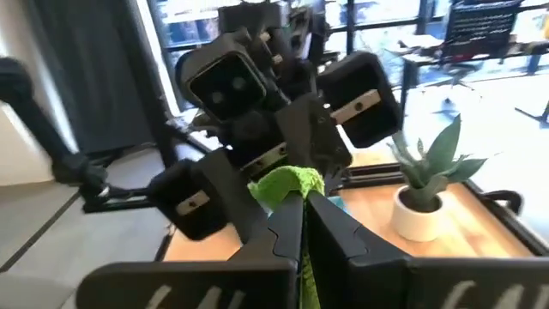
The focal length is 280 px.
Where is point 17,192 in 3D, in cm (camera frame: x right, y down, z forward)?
(-237.0, 33.4, 250.6)

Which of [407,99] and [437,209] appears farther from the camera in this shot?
[407,99]

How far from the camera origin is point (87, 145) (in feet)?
9.417

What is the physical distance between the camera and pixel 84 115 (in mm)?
2763

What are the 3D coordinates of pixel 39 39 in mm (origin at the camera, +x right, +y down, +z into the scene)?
(-2163, -1057, 2501)

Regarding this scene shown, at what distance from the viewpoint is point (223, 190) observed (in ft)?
0.628

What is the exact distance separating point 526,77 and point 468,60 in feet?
6.995

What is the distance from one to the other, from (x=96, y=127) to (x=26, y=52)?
2.718 ft

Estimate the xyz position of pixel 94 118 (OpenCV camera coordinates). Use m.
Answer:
(-1.846, -0.371, 2.776)

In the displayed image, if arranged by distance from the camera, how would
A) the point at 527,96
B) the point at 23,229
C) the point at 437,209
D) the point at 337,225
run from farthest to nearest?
the point at 527,96, the point at 23,229, the point at 437,209, the point at 337,225

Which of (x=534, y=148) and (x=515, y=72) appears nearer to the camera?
(x=534, y=148)

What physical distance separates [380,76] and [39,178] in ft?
11.083

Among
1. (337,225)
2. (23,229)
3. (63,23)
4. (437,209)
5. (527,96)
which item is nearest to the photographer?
(337,225)

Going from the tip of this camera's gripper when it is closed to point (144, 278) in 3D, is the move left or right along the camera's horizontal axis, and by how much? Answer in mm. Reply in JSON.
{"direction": "left", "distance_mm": 28}

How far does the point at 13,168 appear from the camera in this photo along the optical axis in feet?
8.385

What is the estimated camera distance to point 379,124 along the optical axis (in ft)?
0.676

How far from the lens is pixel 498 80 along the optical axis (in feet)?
11.874

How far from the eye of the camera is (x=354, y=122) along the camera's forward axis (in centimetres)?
21.2

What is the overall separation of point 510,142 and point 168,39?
384.1cm

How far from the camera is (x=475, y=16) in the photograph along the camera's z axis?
2070mm

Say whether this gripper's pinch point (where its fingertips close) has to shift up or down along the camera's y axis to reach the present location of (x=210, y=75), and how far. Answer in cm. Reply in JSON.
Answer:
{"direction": "up", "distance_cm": 6.7}

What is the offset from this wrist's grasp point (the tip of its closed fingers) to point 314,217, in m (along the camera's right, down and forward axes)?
(0.001, 0.001, -0.022)

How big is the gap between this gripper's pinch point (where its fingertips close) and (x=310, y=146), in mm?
91

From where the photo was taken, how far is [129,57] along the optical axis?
0.568m

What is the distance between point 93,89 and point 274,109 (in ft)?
10.202

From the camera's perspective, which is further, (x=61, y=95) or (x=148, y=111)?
(x=61, y=95)

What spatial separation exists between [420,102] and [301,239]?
375.9 centimetres
